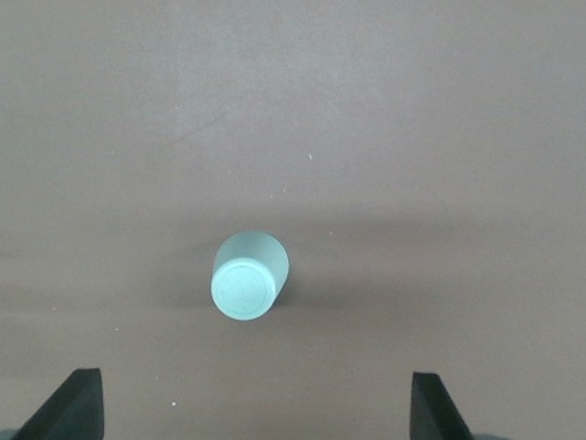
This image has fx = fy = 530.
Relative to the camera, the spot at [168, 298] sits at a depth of 547 millimeters.
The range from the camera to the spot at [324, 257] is 538 millimeters.
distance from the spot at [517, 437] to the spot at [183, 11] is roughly 563 millimeters
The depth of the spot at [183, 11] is 497 millimeters.
